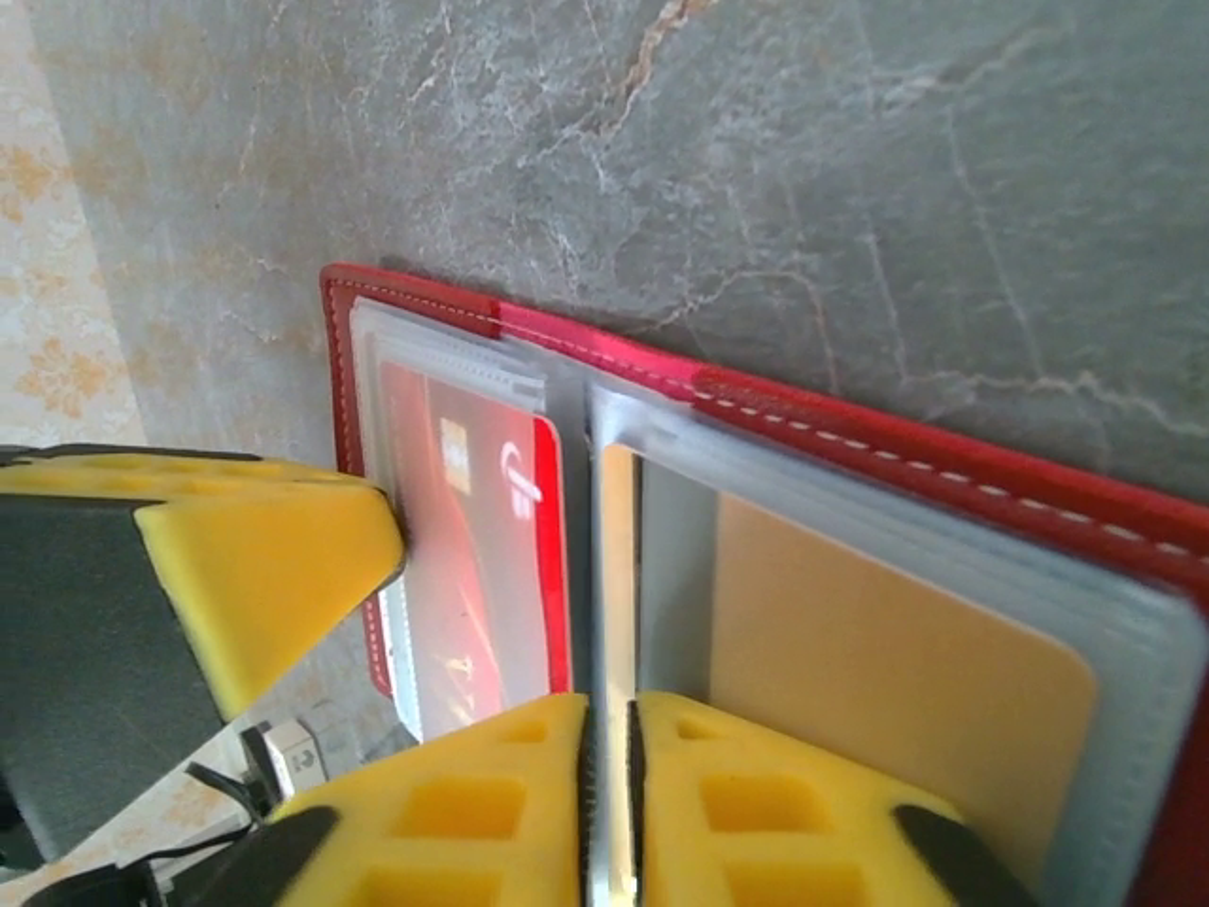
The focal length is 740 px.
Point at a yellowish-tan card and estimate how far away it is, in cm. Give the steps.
Pixel: (888, 681)
Endpoints: (714, 611), (1070, 776)
Size in the image = sqrt((1070 - 714)^2 + (776 - 611)^2) = 392 px
Actual size ≈ 3.5 cm
Distance from the camera = focal length * actual size / size in the image = 740 * 3.5 / 392 = 6.6 cm
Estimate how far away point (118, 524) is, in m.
0.105
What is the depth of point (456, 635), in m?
0.129
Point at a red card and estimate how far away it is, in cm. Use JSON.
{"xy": [482, 567], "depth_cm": 11.4}
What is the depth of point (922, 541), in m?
0.061
